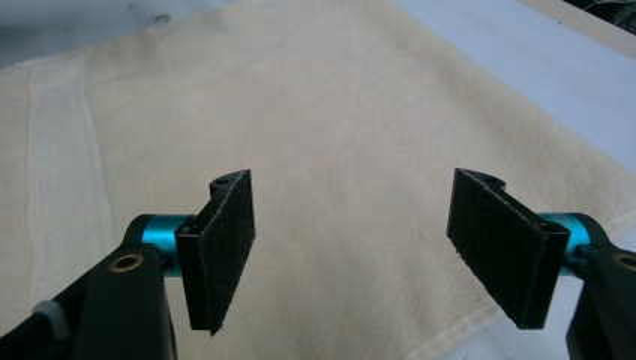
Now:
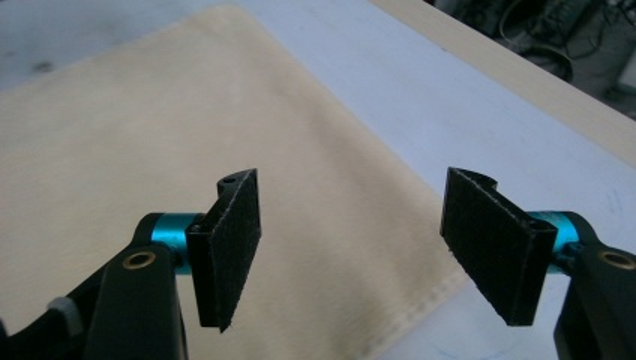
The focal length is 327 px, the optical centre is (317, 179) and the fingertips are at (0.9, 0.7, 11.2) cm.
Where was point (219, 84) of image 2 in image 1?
[339, 37]
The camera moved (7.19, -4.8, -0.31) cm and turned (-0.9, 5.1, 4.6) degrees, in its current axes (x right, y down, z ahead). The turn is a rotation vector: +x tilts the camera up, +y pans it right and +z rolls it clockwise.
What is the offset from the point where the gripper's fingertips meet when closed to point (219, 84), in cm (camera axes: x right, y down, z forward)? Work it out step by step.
Same point in image 1: (339, 37)
Lens distortion: small
Without the rotation = (339, 37) rotated by (0.9, -5.1, -4.6) degrees = (298, 31)
Parallax in x = 298 − 219 = 79 px
Pixels from centre = 298 − 317 = -19 px
Depth = (focal length × move right − pixels from centre × move ahead) ÷ parallax = (327 × 7.19 − (-19) × (-0.31)) ÷ 79 = (2351.13 − 5.89) ÷ 79 = 2345.24 ÷ 79 = 29.7 cm
Right of the camera = (x − centre x) × depth ÷ focal length = (219 − 317) × 29.7 ÷ 327 = -8.9 cm
Down from the camera = (y − centre y) × depth ÷ focal length = (84 − 179) × 29.7 ÷ 327 = -8.6 cm
Offset = (right, down, depth) − fingertips = (-8.9, -8.6, 29.7) − (0.9, 0.7, 11.2) = (-9.8, -9.3, 18.5) cm
Would closing now pinch that exact spot? no
